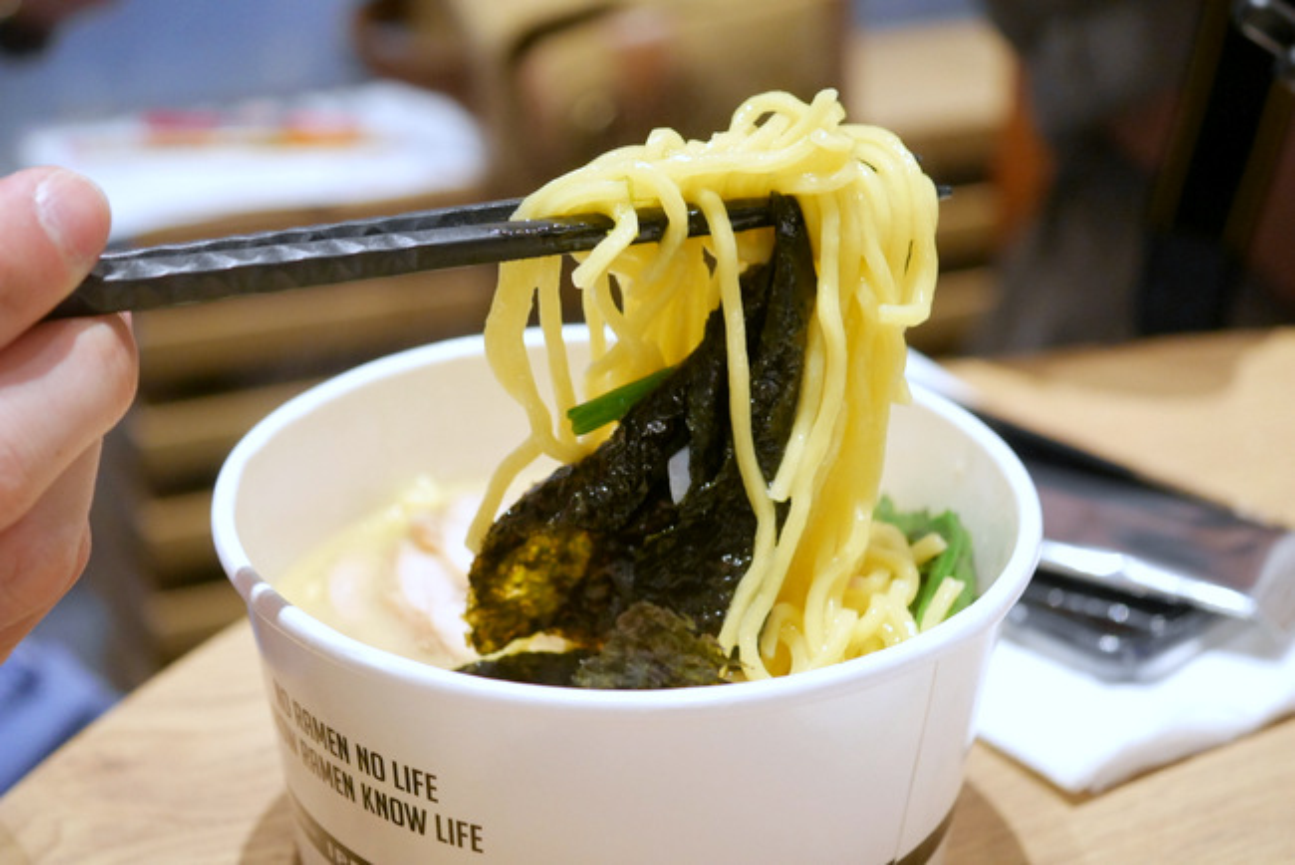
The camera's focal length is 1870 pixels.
<question>Quick one: depth of the spot at pixel [722, 202]? A rough figure will do.</question>
<answer>37 centimetres</answer>
<question>camera to the nori seaweed sheet seen at [632, 503] distance pls
A rough figure will do.</question>
<answer>38 centimetres</answer>
<question>Estimate depth: the bowl rim. A rough figure will do.</question>
<answer>31 centimetres</answer>
<question>Tell me the distance between the black chopsticks seen at [359, 250] and the nori seaweed sheet seen at [632, 503]. A rough figure will do.</question>
<answer>8 centimetres</answer>
<question>I'd like the distance from the camera to the black chopsticks seen at [359, 250]. A rough figure will do.</question>
<answer>33 centimetres</answer>
